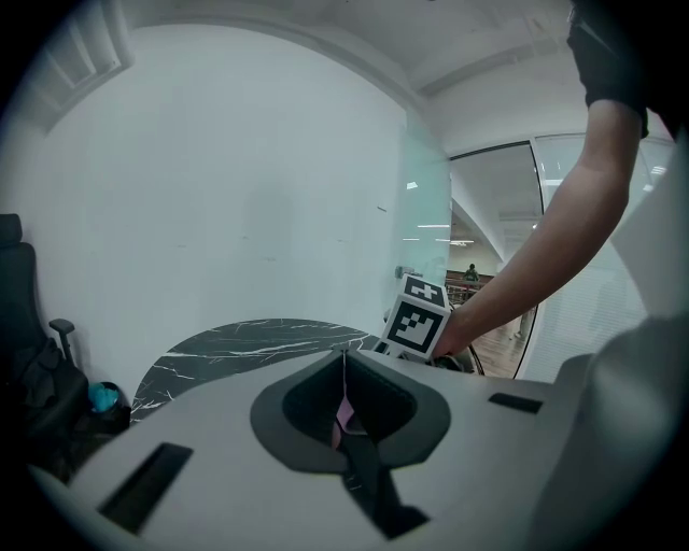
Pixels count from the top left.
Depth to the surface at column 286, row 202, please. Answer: 71.1cm
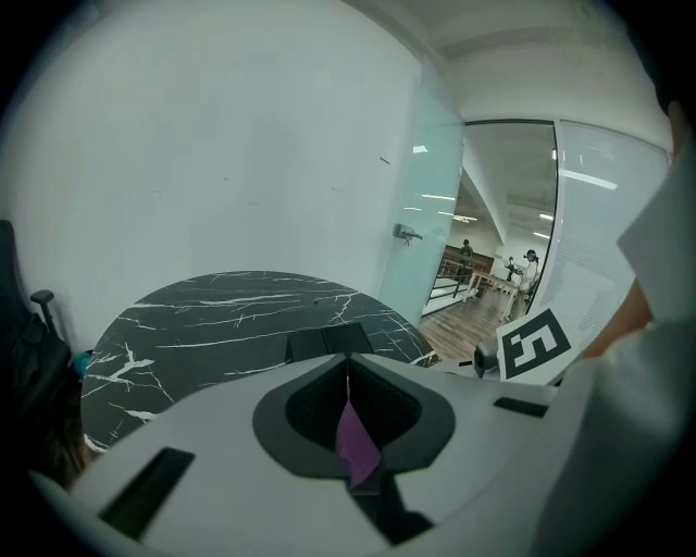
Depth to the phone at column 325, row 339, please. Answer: 21.5cm
